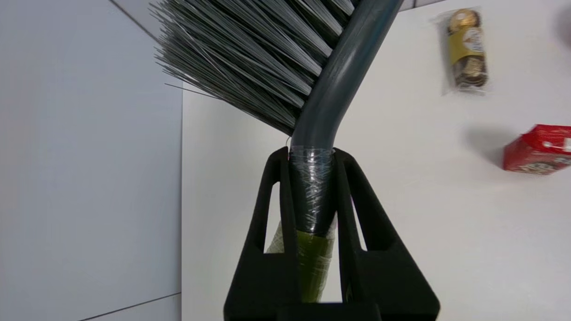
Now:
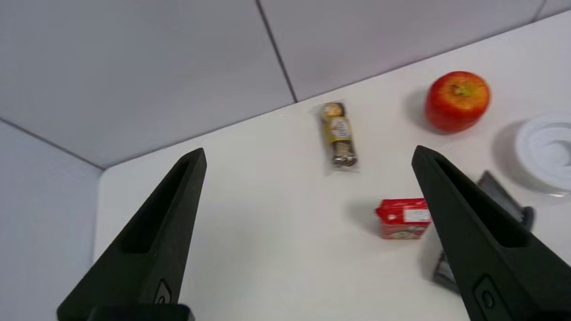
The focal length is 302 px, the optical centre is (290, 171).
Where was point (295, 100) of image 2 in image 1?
[413, 5]
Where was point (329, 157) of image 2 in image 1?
[453, 75]
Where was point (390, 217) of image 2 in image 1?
[545, 144]
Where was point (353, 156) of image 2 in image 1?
[485, 75]
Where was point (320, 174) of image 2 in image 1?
[437, 93]
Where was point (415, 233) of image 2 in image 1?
[555, 166]
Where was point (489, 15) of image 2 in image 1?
out of view
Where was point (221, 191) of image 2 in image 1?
hidden
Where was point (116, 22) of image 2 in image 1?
out of view
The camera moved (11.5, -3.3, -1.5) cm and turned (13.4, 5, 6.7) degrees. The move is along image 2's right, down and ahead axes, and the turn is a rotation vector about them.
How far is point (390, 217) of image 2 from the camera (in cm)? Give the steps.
In image 1: (545, 144)
Lens distortion: small
Corrected for the turn = (545, 144) rotated by (-13.4, -5, -6.7) degrees = (501, 188)
Shift in x = 501 - 390 = 111 px
Pixels from centre = 501 - 290 = 211 px
Depth = (focal length * move right - pixels from centre * move ahead) / shift = (302 * 11.5 - 211 * (-1.5)) / 111 = (3473 - (-316.5)) / 111 = 3789.5 / 111 = 34.1 cm
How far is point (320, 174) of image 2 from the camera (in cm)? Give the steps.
In image 1: (437, 93)
Lens distortion: small
Corrected for the turn = (437, 93) rotated by (-13.4, -5, -6.7) degrees = (396, 153)
Shift in x = 396 - 320 = 76 px
Pixels from centre = 396 - 290 = 106 px
Depth = (focal length * move right - pixels from centre * move ahead) / shift = (302 * 11.5 - 106 * (-1.5)) / 76 = (3473 - (-159)) / 76 = 3632 / 76 = 47.8 cm
